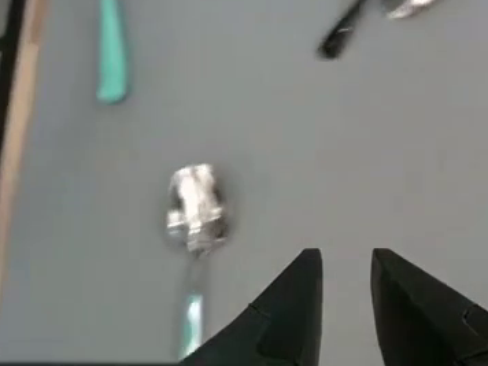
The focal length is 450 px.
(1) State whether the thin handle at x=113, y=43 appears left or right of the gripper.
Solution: left
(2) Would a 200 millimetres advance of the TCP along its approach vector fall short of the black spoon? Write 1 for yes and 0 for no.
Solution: 1
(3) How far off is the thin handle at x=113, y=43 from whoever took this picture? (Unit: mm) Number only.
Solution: 361
